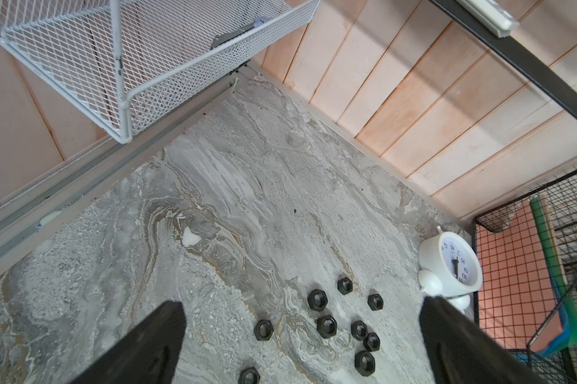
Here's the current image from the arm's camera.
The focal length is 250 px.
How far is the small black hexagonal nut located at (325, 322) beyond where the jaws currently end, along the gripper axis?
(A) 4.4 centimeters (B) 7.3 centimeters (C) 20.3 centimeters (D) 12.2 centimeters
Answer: (D)
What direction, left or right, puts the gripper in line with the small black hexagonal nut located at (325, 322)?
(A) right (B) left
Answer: (A)
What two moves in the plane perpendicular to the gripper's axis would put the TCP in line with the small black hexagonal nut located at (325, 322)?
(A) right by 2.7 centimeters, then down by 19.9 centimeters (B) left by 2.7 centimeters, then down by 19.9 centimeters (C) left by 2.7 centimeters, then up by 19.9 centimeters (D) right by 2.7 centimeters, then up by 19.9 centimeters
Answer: (A)
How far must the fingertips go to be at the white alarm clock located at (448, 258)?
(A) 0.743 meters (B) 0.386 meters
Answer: (B)
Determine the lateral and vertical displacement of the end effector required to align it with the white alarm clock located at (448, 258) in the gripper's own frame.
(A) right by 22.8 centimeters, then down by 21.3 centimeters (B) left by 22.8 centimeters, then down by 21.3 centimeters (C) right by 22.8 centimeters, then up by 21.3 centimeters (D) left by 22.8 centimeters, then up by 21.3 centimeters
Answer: (A)
